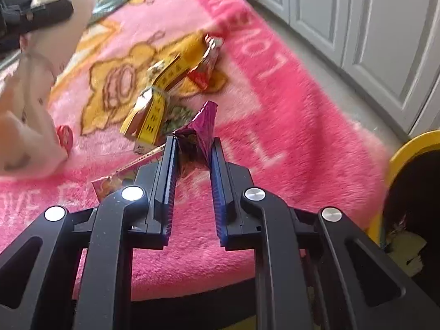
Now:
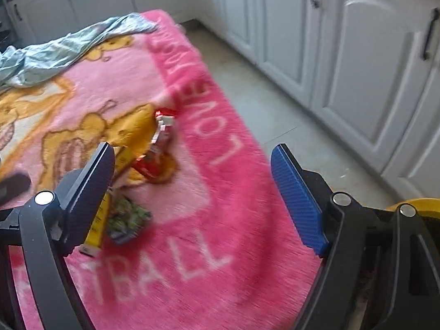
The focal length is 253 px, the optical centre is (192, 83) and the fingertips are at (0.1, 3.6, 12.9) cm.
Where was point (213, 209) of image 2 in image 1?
[264, 113]
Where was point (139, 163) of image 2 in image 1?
[193, 73]
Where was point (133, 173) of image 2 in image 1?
[186, 84]
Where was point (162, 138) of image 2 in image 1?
[212, 55]
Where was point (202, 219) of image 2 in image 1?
[254, 121]
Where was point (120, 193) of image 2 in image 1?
[174, 101]
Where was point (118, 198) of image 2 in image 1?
[172, 105]
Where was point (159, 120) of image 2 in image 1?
[209, 41]
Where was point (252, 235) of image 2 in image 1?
[304, 132]
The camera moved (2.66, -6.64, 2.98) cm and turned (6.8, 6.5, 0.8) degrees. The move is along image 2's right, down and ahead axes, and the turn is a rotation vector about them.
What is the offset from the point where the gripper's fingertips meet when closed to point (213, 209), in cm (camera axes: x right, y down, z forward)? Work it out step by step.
In image 1: (264, 113)
Lens distortion: too large to triangulate
Depth by eye ≈ 23.6 cm
Right of the camera ≈ 2.1 cm
Down from the camera ≈ 12.9 cm
From the fingertips = (right, down, depth) - fingertips = (2.1, 12.9, 23.6) - (0.1, 3.6, 12.9) = (2.0, 9.3, 10.7) cm
If I closed now, would that point be between the fingertips? no
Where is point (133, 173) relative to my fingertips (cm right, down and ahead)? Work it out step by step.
In image 1: (186, 84)
Lens distortion: too large to triangulate
Depth by eye ≈ 28.7 cm
Right of the camera ≈ -7.2 cm
Down from the camera ≈ 10.9 cm
From the fingertips = (right, down, depth) - fingertips = (-7.2, 10.9, 28.7) - (0.1, 3.6, 12.9) = (-7.3, 7.3, 15.8) cm
If I closed now, would that point be between the fingertips? no
